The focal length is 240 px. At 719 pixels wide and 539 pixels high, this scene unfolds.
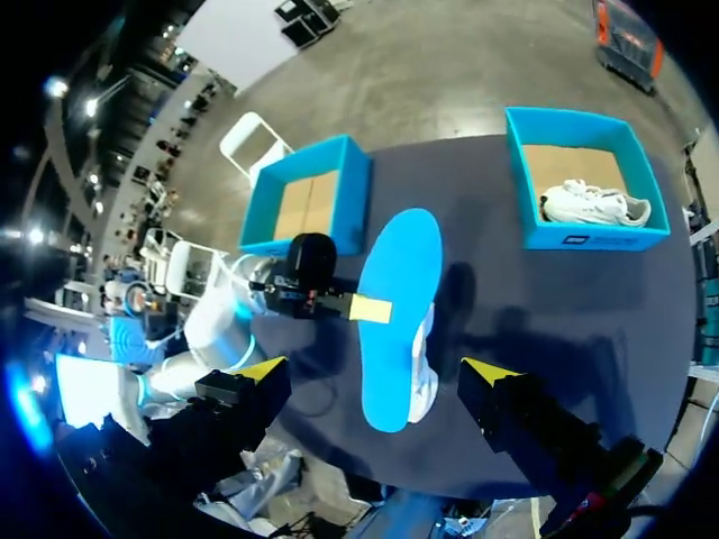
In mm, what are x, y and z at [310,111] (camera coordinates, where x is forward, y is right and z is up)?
(2168, -743, 1889)

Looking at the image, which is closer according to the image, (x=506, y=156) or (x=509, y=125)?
(x=509, y=125)

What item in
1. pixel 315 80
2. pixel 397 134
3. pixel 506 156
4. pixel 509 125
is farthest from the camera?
pixel 315 80

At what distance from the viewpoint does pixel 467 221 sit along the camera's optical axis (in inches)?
20.31

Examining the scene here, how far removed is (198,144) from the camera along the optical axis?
13.616ft

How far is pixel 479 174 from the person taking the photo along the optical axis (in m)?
0.519

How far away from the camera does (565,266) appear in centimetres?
39.9

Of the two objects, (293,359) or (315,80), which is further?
(315,80)

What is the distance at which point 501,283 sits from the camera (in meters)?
0.461

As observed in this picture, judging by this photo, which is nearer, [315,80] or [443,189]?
[443,189]

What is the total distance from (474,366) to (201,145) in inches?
263.56

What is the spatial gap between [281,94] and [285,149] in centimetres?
229.9

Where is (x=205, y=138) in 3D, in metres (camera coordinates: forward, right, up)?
(4.023, -4.270, 3.451)

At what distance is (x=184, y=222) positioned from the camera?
3322 millimetres

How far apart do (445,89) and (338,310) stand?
7.037 ft

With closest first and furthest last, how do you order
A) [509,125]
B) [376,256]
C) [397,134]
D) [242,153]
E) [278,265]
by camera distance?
[376,256], [278,265], [509,125], [397,134], [242,153]

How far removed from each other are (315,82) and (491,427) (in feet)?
11.941

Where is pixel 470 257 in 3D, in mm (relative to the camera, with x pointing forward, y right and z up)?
(501, 213, 41)

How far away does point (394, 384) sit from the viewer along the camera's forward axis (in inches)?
9.10

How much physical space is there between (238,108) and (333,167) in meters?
5.183

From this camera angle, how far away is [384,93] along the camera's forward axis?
175.0 cm

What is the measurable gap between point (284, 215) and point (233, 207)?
7.573 feet

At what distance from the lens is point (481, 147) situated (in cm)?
52.5
